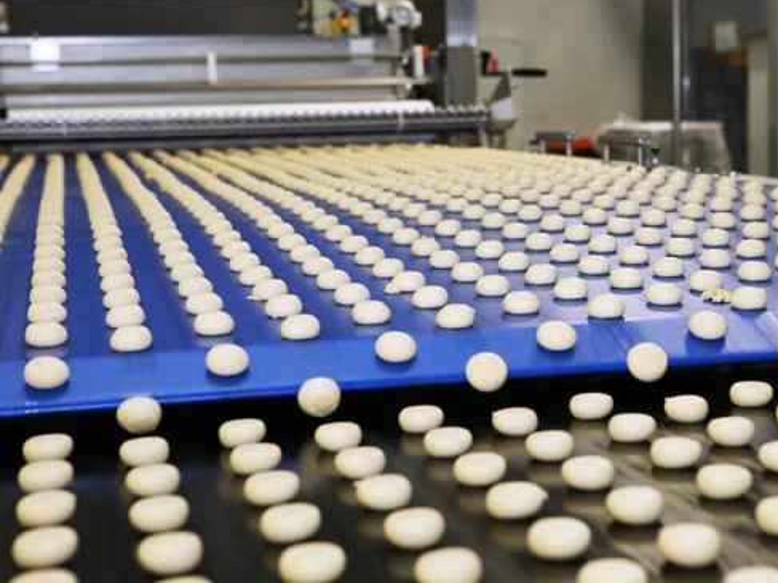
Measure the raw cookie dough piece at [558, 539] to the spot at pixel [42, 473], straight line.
50 centimetres
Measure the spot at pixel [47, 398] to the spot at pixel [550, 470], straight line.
51 centimetres
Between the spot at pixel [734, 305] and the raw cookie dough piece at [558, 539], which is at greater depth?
The spot at pixel [734, 305]
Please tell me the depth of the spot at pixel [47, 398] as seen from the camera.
171 centimetres
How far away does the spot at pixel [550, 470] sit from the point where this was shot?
160 centimetres
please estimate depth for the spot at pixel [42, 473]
157 centimetres
